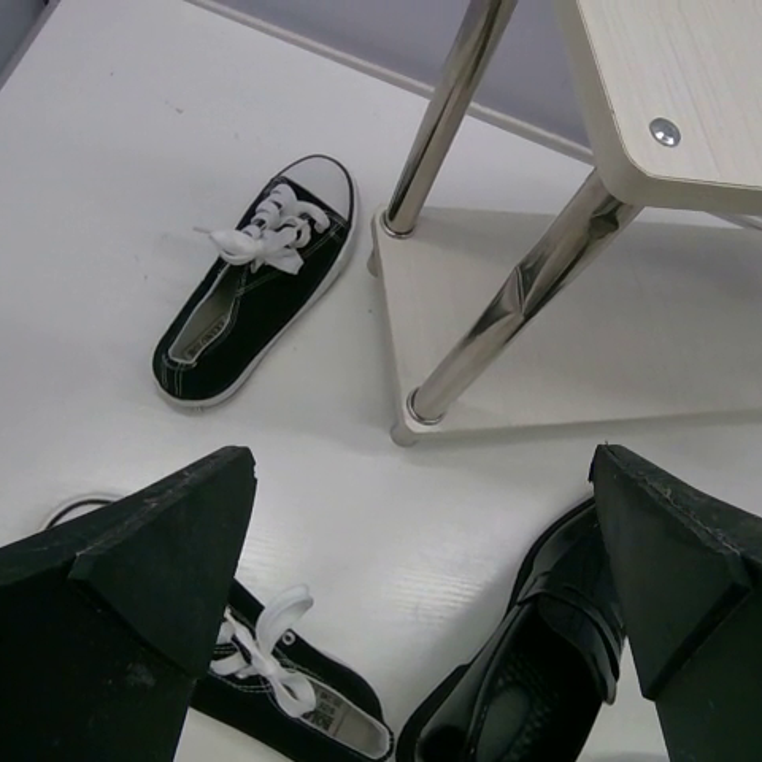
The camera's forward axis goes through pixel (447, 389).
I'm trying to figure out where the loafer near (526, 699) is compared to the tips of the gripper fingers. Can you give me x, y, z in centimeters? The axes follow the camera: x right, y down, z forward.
5.6, 18.1, 24.4
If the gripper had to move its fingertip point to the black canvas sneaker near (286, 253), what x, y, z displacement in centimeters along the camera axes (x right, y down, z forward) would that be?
-11.6, -12.0, 31.9
